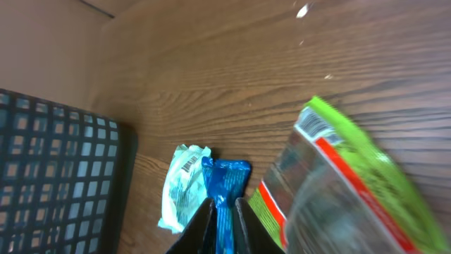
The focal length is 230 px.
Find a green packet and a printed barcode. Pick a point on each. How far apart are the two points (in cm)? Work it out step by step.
Green packet: at (337, 203), depth ≈ 15.3 cm
Printed barcode: at (312, 124), depth ≈ 19.5 cm
Difference in the image plane ≈ 5.3 cm
Depth difference = 19.5 - 15.3 = 4.2 cm
Distance = √(difference in the image plane² + depth difference²) = √(5.3² + 4.2²) = 6.8 cm
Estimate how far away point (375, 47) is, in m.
0.199
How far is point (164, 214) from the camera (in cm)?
29.4
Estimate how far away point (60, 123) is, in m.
0.357
